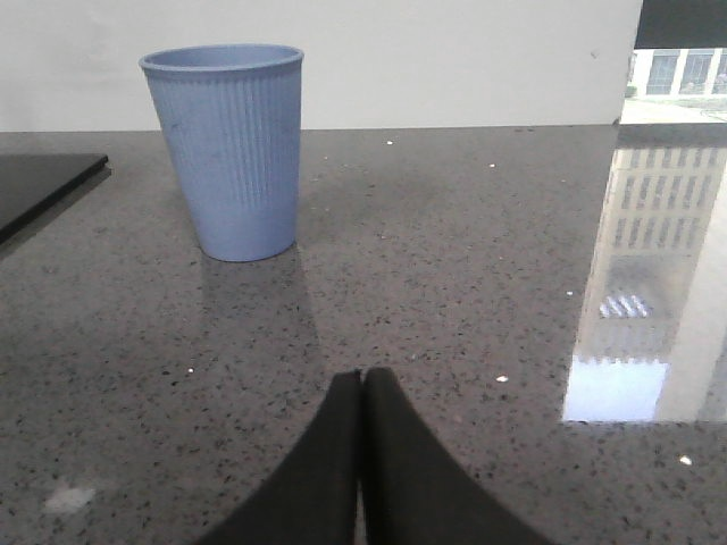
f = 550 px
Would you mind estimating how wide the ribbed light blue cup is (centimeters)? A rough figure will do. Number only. 7
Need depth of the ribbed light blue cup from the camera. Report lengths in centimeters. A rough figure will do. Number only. 26
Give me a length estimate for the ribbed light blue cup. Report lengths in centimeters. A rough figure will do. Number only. 12
